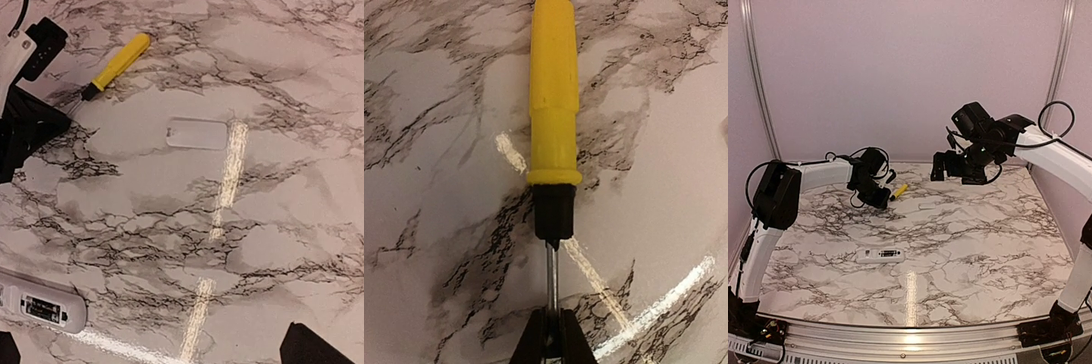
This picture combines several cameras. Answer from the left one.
Depth estimate for the screwdriver at (120, 64), please. Round it.

about 33 centimetres

Give me the range from the camera to the small white cover plate at (198, 133). Round it.

about 31 centimetres

how far is the remote at (35, 302) away from the gripper tips
Round it.

about 27 centimetres

